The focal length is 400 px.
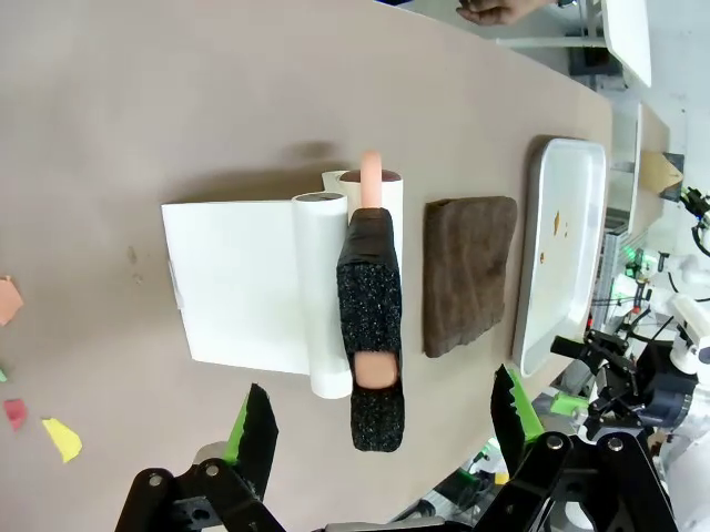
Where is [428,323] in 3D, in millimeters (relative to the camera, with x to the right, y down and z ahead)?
(67, 37, 402)

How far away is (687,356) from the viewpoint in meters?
0.299

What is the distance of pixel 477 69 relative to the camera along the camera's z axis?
360mm

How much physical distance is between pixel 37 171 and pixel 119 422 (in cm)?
16.3

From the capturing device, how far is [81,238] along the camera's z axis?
0.591 feet

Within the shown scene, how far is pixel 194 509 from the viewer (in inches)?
3.49

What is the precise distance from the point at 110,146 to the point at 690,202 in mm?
2330

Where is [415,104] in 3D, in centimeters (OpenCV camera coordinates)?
(4.5, -15.6, 31.7)

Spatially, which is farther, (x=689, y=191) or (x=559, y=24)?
(x=559, y=24)

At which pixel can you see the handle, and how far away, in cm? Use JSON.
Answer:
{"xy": [373, 321], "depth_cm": 13.0}

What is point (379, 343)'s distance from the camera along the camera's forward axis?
0.437ft

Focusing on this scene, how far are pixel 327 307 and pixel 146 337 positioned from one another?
0.398ft

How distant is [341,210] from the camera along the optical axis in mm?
177

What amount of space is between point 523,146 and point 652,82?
373.2 cm

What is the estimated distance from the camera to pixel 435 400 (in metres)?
0.468

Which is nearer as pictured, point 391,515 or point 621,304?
point 391,515

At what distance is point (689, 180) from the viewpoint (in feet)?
8.631
